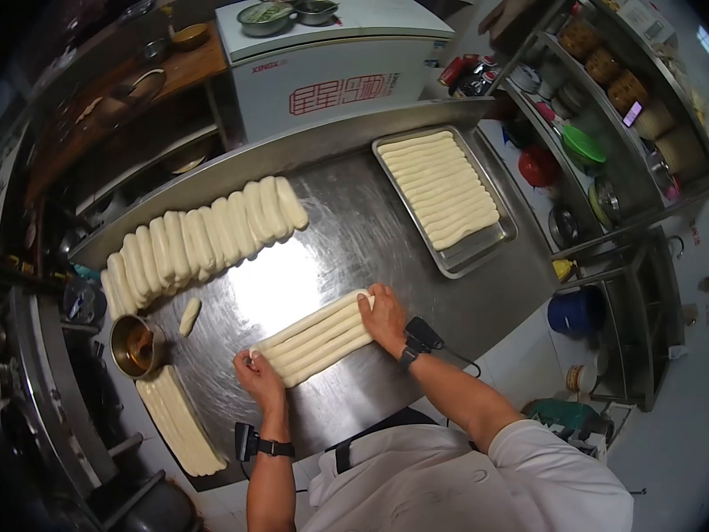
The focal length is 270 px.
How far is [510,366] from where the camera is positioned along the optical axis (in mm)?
1637

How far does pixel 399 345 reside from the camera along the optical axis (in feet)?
1.55

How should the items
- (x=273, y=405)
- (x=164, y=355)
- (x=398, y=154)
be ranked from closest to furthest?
(x=273, y=405)
(x=164, y=355)
(x=398, y=154)

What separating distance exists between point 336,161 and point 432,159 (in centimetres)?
25.3

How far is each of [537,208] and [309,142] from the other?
1668mm

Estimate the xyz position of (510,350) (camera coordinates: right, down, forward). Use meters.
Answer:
(1.095, 0.595, 1.630)

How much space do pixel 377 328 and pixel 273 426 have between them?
0.26 metres

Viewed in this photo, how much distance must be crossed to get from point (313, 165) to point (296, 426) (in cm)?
60.1

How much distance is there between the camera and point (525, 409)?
48.34 inches

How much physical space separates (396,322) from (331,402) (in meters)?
0.22

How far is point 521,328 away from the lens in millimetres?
1585

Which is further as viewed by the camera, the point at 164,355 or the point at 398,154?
the point at 398,154

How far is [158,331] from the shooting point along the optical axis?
0.45 metres

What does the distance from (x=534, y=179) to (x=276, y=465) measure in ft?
6.90

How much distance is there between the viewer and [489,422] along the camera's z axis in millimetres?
303

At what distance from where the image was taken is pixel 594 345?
137.0 cm

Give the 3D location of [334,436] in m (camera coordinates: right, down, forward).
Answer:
(-0.049, 0.370, 0.508)

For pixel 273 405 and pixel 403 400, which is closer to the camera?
pixel 273 405

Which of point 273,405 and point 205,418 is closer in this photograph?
point 273,405

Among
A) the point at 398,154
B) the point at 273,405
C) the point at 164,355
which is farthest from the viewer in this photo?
the point at 398,154

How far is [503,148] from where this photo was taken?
1.61m

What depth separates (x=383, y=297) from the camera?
525 mm

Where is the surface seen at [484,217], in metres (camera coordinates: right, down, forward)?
(0.348, -0.131, 0.664)
